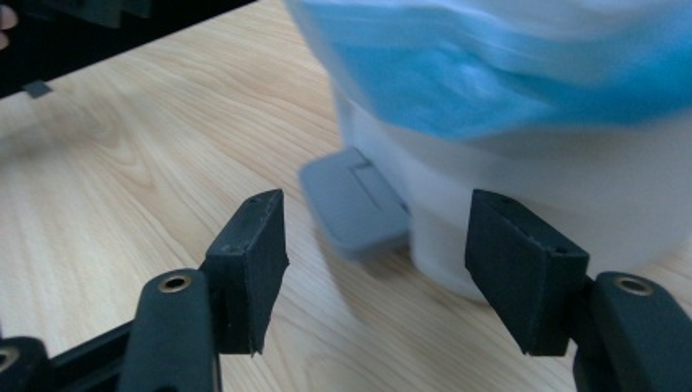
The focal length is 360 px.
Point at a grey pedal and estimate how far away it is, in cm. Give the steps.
Pixel: (354, 201)
Edge pixels: (315, 220), (392, 188)
Size in the image = sqrt((392 - 315)**2 + (220 - 188)**2) = 83 px
Real size ~ 4.1 cm
Depth = focal length * real size / size in the image = 360 * 4.1 / 83 = 17.8 cm
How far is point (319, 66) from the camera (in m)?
0.353
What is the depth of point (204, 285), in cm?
6.5
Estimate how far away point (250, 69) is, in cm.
36.7
